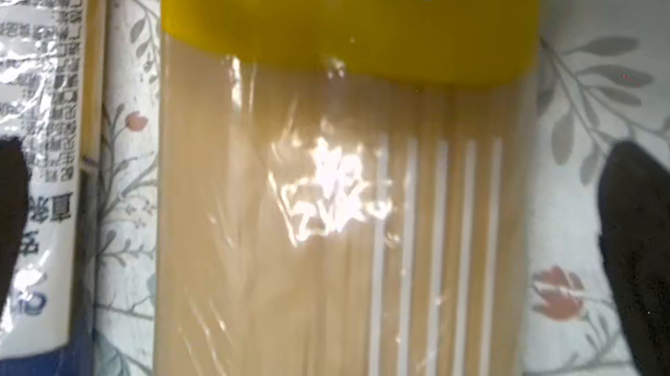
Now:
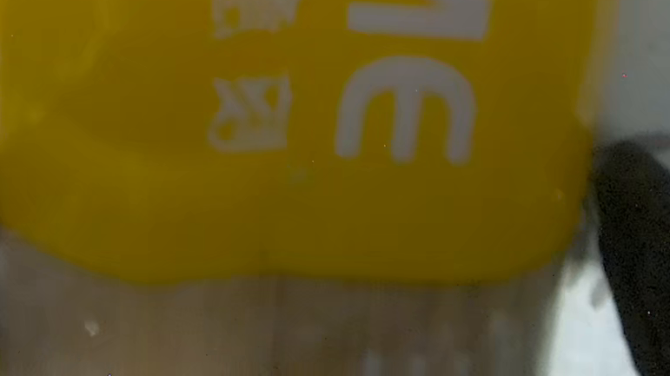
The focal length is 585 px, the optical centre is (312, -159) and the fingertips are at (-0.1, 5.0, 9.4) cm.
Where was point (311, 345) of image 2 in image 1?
[344, 118]
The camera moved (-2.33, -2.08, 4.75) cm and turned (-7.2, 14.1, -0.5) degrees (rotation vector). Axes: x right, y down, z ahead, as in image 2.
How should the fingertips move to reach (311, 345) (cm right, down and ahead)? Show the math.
Match in image 1: (344, 118)
Lens distortion: small
Without the rotation = (344, 118) rotated by (7.2, -14.1, 0.5) degrees = (198, 36)
Shift in y = 36 − 345 = -309 px
Pixels from centre = 36 − (-159) = 195 px
Depth = (focal length × move down − pixels from centre × move ahead) / shift = (585 × (-2.08) − 195 × 4.75) / (-309) = (-1216.8 − 926.25) / (-309) = -2143.05 / (-309) = 6.9 cm
Right of the camera ≈ 0.0 cm
Down from the camera ≈ 5.6 cm
Offset = (right, down, depth) − fingertips = (0.0, 5.6, 6.9) − (-0.1, 5.0, 9.4) = (0.1, 0.6, -2.5) cm
Between the fingers? yes
